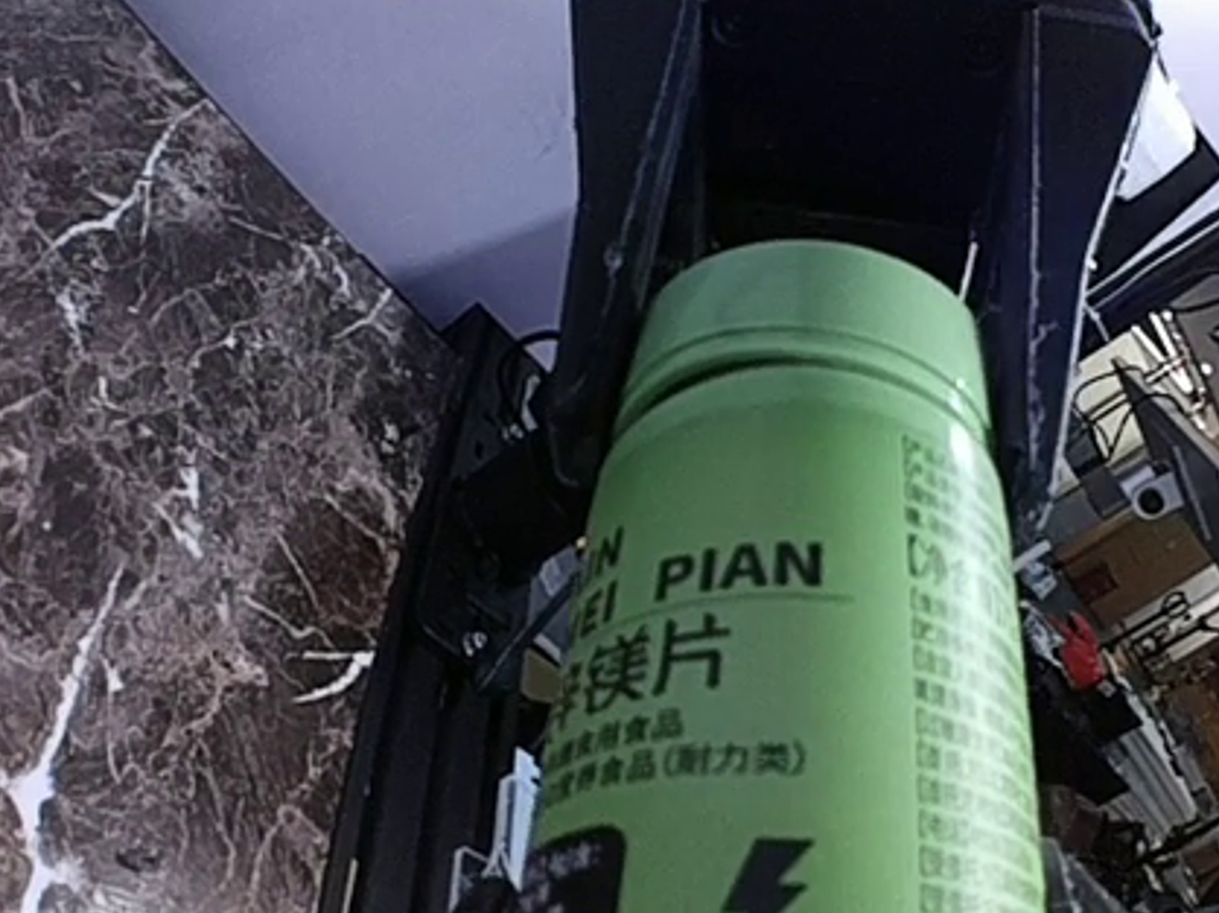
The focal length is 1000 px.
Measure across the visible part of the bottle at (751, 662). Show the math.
Actual size ≈ 4.2 cm
Edge pixels: (570, 662), (1022, 662)
Apparent size = 1022 − 570 = 452 px
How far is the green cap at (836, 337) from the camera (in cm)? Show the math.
Actual size ≈ 3.8 cm
Edge pixels: (645, 331), (978, 342)
Apparent size = √((978 − 645)² + (342 − 331)²) = 333 px
Distance from the camera = focal length × actual size ÷ apparent size = 1000 × 3.8 ÷ 333 = 11.4 cm
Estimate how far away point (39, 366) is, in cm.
32.2
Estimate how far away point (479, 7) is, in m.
0.588
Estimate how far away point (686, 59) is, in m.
0.136
